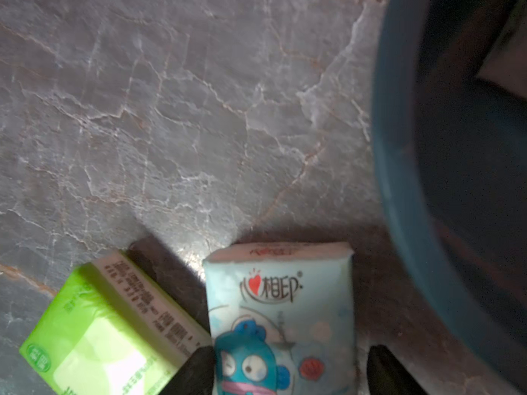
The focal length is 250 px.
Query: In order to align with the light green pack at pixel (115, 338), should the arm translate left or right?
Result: Left.
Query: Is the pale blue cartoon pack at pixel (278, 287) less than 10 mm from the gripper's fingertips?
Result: Nope.
